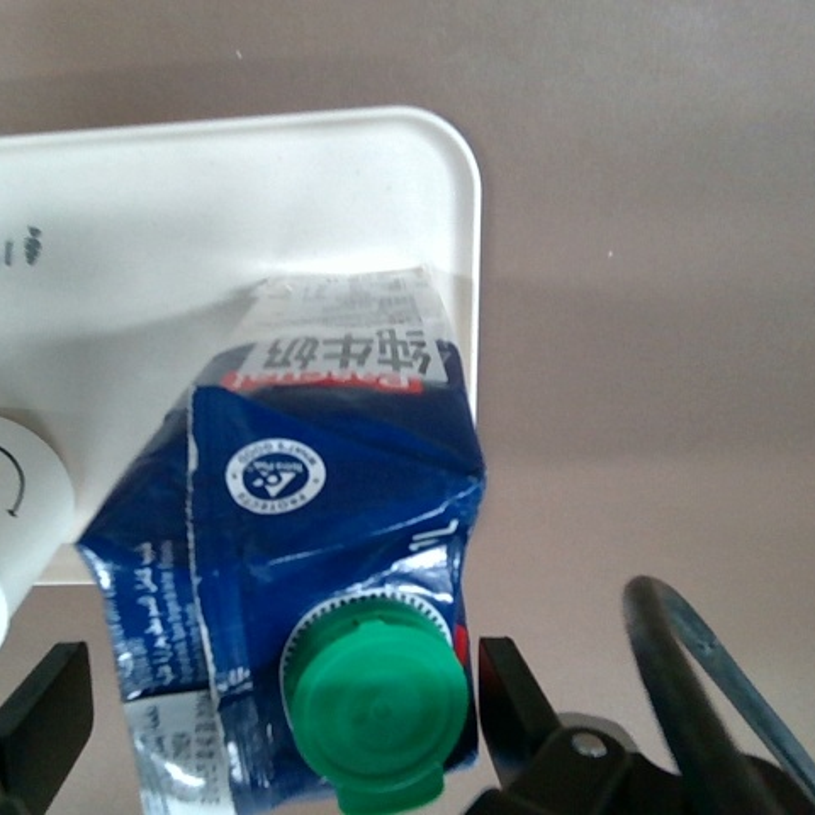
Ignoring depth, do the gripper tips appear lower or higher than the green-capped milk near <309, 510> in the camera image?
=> Lower.
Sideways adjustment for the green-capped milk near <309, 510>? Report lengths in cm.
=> 0.7 cm to the right.
